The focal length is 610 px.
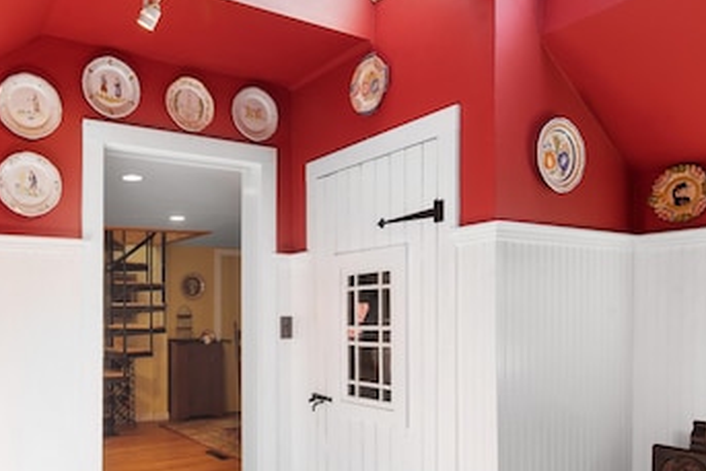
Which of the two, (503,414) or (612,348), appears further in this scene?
(612,348)

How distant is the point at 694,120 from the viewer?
2.64m

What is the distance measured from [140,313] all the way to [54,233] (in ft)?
16.0

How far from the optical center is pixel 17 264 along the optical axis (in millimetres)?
2488

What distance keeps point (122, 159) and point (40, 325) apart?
105 cm

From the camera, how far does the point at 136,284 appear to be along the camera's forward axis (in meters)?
7.21

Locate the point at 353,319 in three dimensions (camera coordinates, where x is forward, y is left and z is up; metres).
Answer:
(2.93, 0.01, -0.41)

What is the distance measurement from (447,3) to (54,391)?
232 centimetres

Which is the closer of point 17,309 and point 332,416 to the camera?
point 17,309

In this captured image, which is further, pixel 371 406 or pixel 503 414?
pixel 371 406

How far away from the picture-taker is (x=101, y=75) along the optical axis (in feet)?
9.18

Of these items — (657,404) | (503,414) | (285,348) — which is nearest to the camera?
(503,414)

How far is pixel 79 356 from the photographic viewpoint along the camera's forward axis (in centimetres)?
261

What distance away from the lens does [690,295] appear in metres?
2.71

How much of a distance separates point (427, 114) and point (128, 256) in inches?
214

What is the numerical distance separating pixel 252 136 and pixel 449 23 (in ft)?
3.82

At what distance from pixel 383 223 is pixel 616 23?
1076 mm

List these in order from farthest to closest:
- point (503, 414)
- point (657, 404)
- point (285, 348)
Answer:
point (285, 348)
point (657, 404)
point (503, 414)

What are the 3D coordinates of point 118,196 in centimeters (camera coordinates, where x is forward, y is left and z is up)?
(448, 178, 30)

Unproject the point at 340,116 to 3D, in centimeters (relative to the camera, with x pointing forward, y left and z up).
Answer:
(312, 8, 57)

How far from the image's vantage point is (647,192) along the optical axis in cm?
291

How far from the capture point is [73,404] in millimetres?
2566

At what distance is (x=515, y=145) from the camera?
2448 mm
